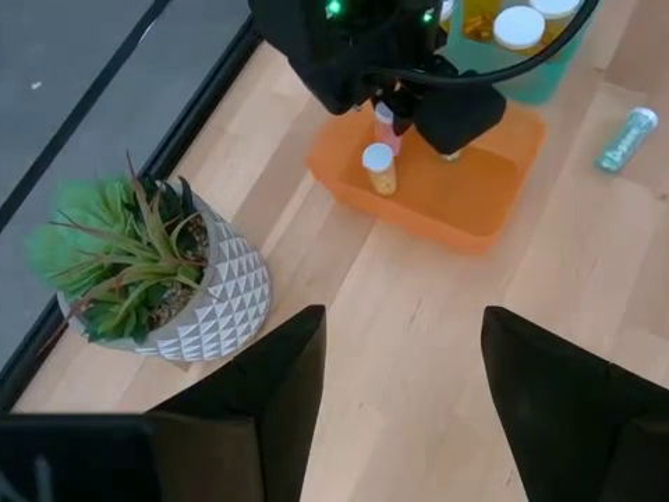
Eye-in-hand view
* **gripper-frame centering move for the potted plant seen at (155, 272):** Left by 5.9 inches, down by 2.3 inches.
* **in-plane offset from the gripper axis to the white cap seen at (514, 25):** Right by 5.2 inches, up by 4.5 inches.
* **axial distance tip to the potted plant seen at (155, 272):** 7.2 inches.
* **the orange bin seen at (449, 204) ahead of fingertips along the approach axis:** 13.4 inches.
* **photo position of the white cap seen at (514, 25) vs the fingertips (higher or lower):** Higher.
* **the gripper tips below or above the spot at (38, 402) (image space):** Above.
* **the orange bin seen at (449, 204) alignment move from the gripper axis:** Right by 2.9 inches, down by 1.9 inches.
